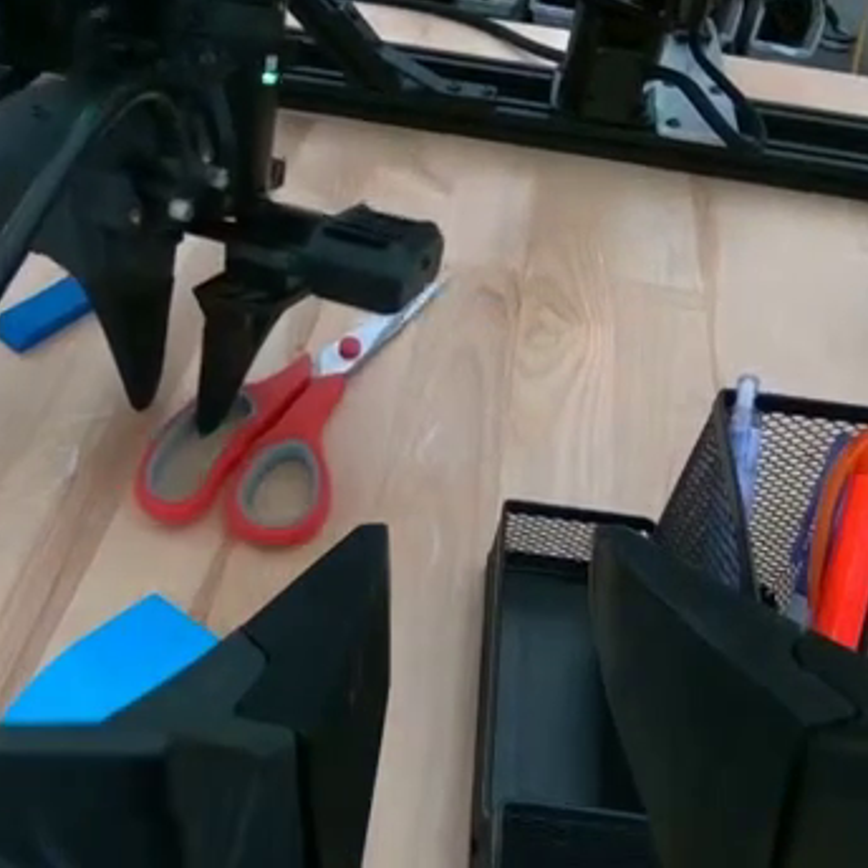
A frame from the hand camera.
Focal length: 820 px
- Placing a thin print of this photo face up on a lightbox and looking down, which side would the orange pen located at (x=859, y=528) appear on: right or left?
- Right.
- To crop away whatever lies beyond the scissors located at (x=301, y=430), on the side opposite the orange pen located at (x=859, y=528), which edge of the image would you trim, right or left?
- Left.
